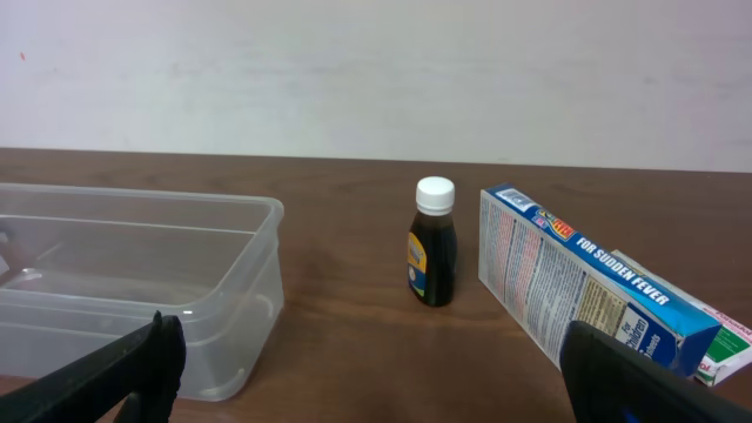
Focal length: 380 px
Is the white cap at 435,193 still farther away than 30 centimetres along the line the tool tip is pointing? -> nope
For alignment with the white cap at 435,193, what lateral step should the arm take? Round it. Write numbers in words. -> five centimetres right
